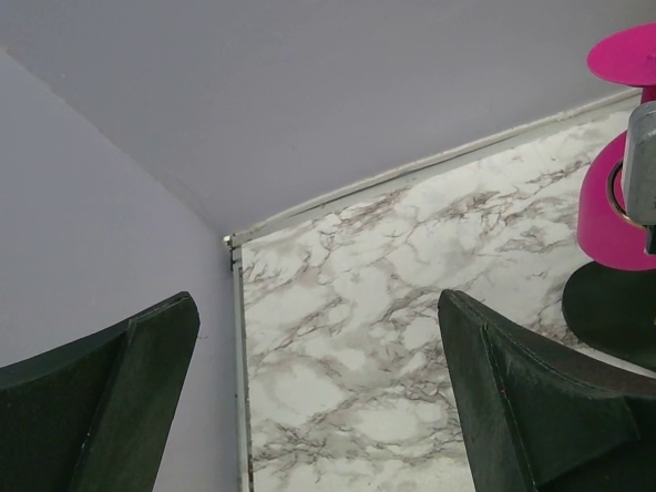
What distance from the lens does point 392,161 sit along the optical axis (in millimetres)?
731

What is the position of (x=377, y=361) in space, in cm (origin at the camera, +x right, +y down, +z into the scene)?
(6.7, 15.7, 58.7)

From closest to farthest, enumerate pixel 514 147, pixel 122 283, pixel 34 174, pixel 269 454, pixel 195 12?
pixel 34 174 < pixel 195 12 < pixel 122 283 < pixel 269 454 < pixel 514 147

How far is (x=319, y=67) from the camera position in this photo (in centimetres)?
57.2

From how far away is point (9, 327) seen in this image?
1.234 feet

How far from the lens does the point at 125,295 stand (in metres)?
0.524

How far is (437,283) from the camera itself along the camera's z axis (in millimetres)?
612

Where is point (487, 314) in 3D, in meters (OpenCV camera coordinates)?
(0.043, 0.018, 0.115)

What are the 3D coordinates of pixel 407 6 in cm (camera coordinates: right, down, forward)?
(9.6, -28.9, 51.8)

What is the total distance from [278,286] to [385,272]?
0.581 feet

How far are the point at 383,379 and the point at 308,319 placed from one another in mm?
149

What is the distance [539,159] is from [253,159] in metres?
0.440

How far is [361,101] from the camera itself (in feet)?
2.046

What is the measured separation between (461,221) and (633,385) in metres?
0.603

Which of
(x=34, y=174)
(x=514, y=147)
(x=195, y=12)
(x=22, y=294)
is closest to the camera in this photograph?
(x=22, y=294)

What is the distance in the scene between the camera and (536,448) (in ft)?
0.257

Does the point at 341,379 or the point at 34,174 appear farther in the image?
the point at 341,379

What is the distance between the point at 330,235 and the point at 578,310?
377 millimetres

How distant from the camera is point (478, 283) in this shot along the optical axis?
59.0 cm

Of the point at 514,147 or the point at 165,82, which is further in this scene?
the point at 514,147

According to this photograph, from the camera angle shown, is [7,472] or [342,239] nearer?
[7,472]

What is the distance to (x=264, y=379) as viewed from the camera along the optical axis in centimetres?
63.5

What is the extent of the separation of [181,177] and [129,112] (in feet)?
0.443
